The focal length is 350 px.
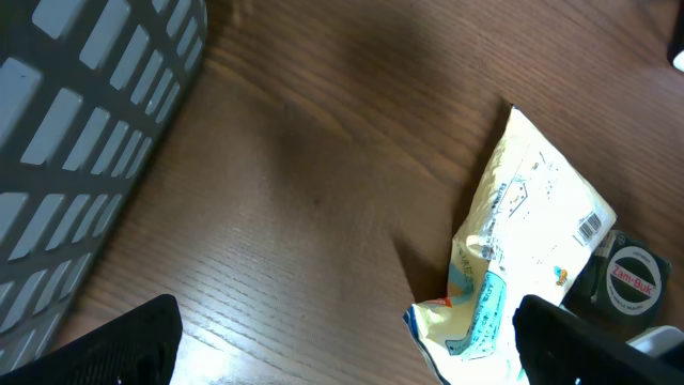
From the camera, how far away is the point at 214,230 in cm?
25.4

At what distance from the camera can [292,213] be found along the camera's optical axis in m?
0.264

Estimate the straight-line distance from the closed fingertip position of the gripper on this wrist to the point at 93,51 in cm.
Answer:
11.9

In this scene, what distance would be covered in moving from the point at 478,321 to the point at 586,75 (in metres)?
0.259

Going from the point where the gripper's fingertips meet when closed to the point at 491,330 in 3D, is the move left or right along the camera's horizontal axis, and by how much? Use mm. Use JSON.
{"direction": "right", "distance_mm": 89}

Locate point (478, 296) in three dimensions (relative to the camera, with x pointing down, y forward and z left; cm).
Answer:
(6.5, 21.5, -8.3)

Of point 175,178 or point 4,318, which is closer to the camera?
point 4,318

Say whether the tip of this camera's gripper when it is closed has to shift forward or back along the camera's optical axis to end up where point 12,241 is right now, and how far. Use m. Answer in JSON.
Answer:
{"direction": "forward", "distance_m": 0.025}

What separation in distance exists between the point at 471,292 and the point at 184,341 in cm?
20.5

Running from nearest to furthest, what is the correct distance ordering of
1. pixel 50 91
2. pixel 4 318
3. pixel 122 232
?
pixel 50 91 → pixel 4 318 → pixel 122 232

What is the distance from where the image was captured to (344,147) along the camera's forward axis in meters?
0.274

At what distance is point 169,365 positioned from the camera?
9.3 cm

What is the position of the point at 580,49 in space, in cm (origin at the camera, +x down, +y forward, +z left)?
(-13.3, 31.8, -21.9)

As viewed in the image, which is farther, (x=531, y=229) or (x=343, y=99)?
(x=343, y=99)

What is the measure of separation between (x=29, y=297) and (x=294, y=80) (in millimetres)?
205

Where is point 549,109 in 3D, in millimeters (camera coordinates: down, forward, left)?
(-75, 308, -184)

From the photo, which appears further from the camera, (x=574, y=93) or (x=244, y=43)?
(x=574, y=93)

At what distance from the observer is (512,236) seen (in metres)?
0.243

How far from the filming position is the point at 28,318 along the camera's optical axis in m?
0.160

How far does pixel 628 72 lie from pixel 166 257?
436 millimetres

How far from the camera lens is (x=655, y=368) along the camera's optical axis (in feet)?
0.201

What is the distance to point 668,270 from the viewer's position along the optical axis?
0.289 metres

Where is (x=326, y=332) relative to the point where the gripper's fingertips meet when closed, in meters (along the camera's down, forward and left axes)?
(0.072, 0.168, 0.013)

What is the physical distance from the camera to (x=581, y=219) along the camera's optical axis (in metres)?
0.260

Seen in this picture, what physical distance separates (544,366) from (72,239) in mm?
197

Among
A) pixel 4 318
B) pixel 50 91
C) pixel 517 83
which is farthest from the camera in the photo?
pixel 517 83

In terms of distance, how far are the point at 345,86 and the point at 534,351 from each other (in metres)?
0.235
